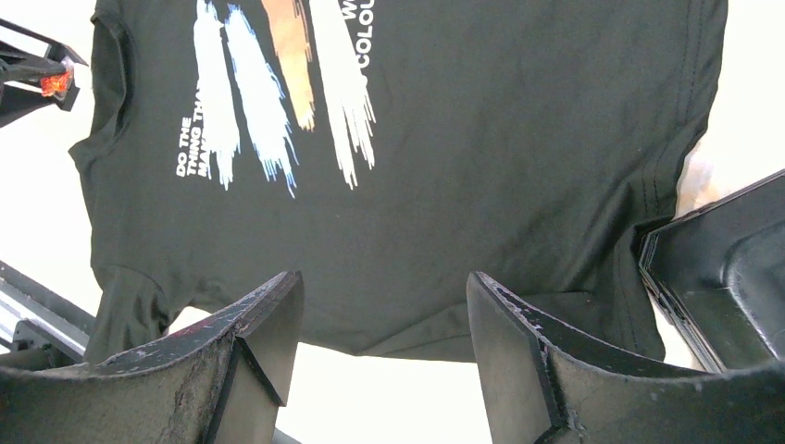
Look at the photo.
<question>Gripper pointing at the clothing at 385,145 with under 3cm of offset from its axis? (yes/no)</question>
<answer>No.</answer>
